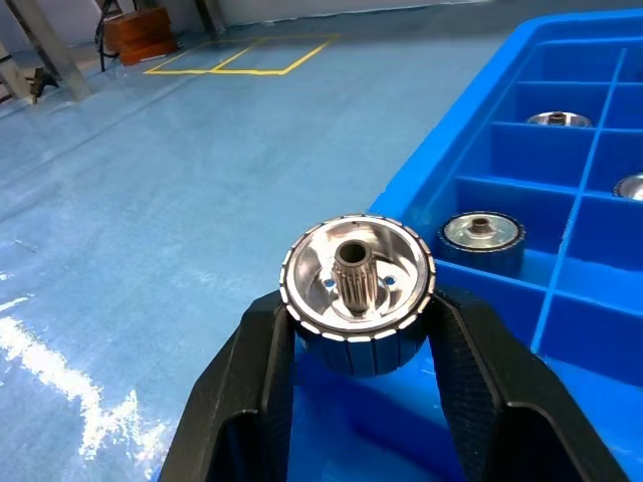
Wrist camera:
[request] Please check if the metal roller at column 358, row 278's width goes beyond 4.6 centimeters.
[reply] No
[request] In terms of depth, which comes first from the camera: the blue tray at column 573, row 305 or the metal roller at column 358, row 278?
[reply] Looks like the metal roller.
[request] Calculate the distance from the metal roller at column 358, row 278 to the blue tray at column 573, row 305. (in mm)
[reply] Estimated: 91 millimeters.
